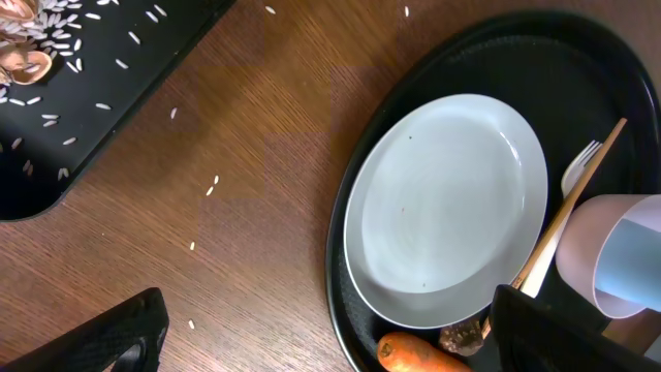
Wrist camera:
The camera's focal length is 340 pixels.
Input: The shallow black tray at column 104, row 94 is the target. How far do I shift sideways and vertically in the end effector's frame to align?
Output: 125 mm left, 37 mm up
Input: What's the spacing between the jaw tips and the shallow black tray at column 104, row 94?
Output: About 175 mm
